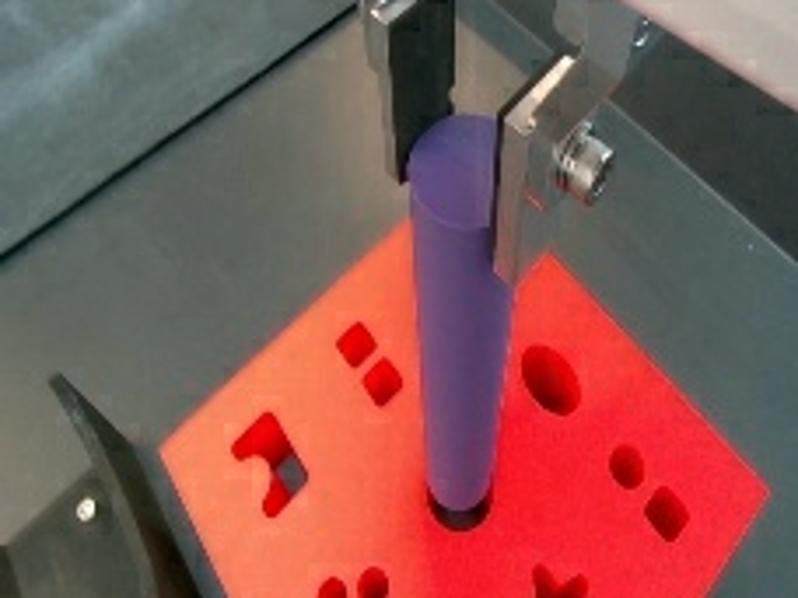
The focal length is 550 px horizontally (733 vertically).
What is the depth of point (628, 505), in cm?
27.6
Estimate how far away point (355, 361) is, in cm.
33.4
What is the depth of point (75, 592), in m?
0.309
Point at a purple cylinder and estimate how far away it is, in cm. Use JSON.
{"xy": [463, 302], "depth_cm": 15.7}
